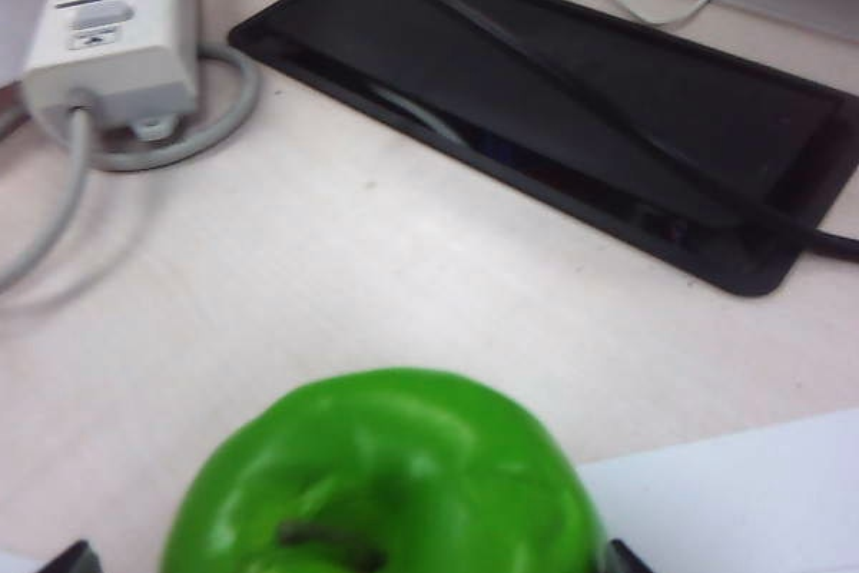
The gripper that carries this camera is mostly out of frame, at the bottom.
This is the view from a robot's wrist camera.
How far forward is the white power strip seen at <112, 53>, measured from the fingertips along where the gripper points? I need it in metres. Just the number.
0.183
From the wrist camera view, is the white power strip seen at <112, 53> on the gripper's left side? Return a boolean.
True
